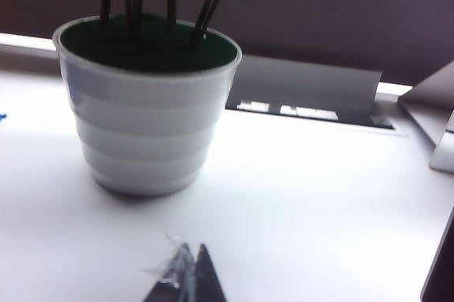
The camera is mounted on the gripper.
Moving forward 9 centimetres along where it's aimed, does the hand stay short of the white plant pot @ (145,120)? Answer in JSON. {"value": true}
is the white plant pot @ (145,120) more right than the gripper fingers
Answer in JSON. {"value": false}
